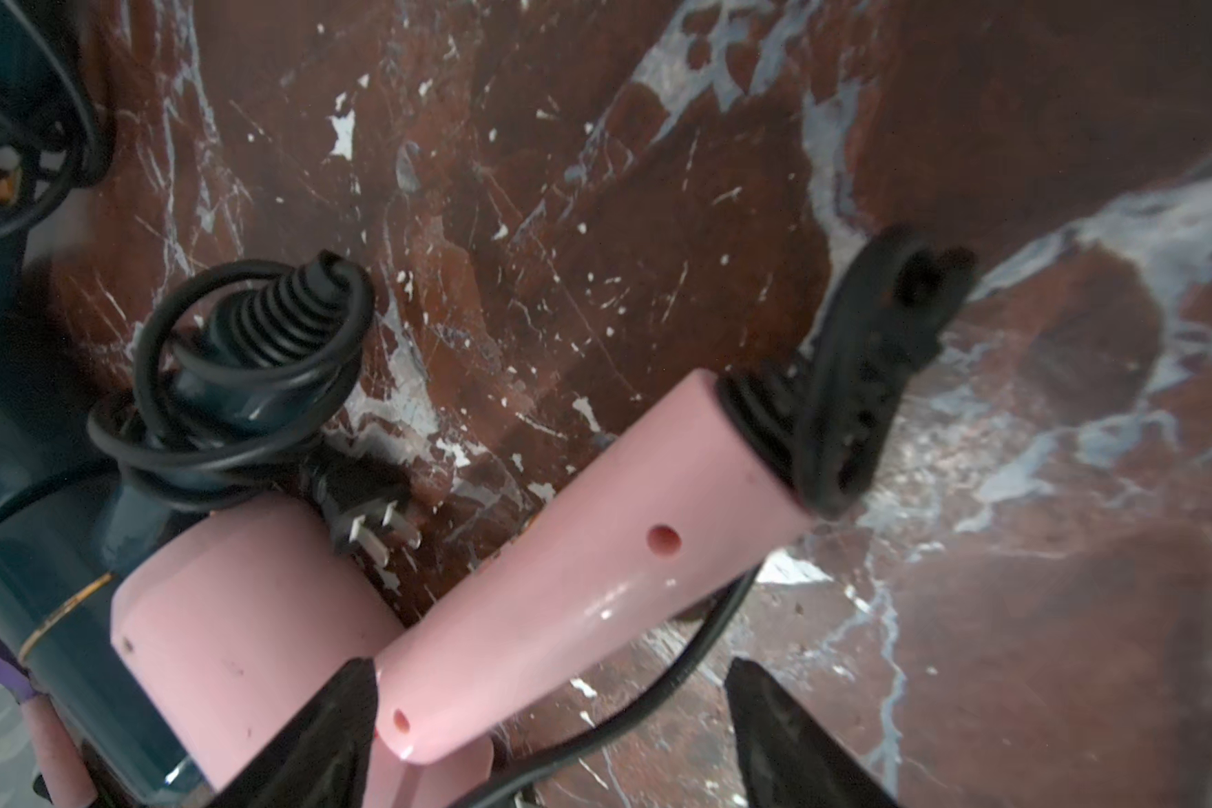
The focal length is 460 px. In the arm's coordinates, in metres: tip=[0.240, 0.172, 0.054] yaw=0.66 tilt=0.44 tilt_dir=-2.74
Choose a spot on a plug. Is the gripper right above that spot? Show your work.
Plug: at (357, 489)
Spot straight below the gripper: (559, 663)
Offset right in the image: about -0.083 m
Offset up in the image: about 0.007 m
Image right, in the arm's axes = (cos(yaw), sin(yaw)) = (cos(0.66), sin(0.66)) = (0.790, 0.613)
Image up, in the arm's axes = (-sin(yaw), cos(yaw)) = (-0.613, 0.790)
Move = offset right * image right + offset up * image up = -0.083 * (0.790, 0.613) + 0.007 * (-0.613, 0.790) = (-0.070, -0.045) m
New position = tip + move = (0.240, 0.172) + (-0.070, -0.045) = (0.170, 0.127) m
Distance to move = sqrt((-0.070)^2 + (-0.045)^2) = 0.083 m
Lined up (within 0.02 m)? 0.083 >= 0.02, so no
